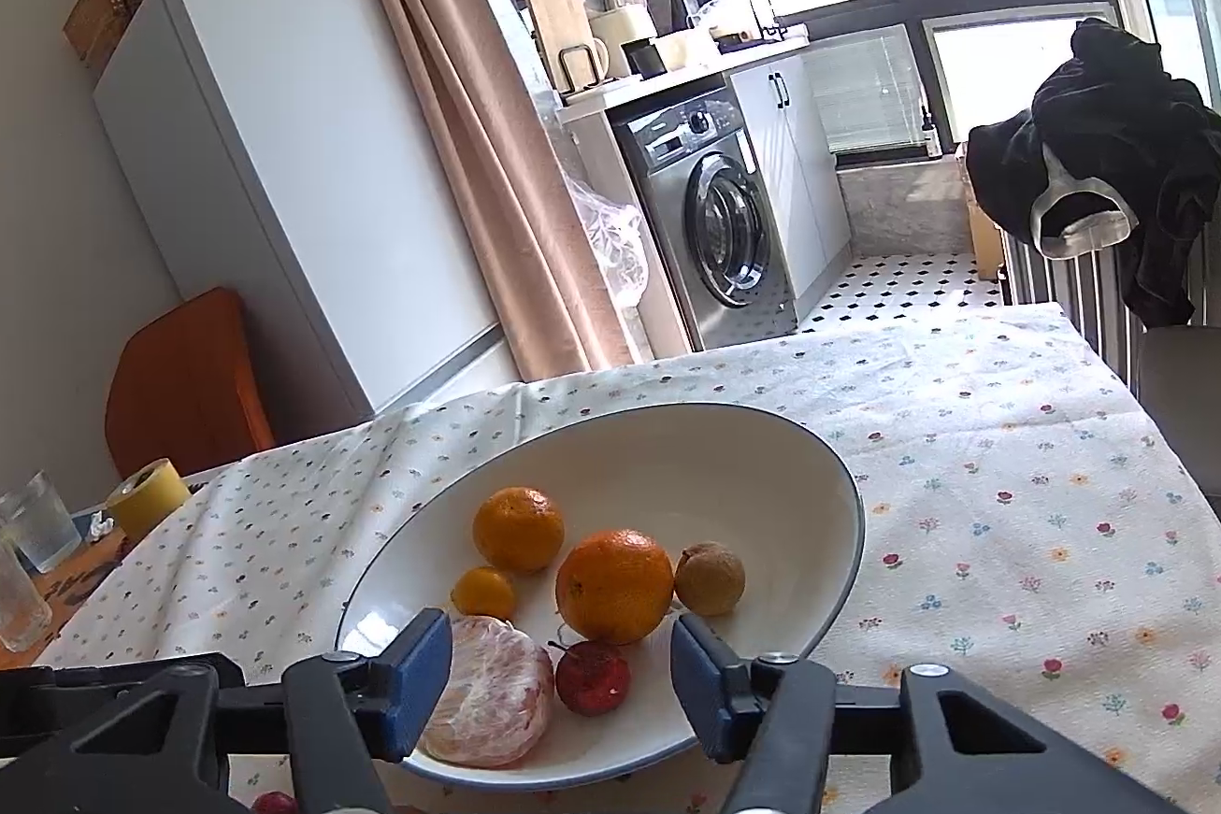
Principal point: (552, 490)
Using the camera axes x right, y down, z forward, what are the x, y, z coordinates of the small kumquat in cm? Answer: (-3.0, 5.5, 28.3)
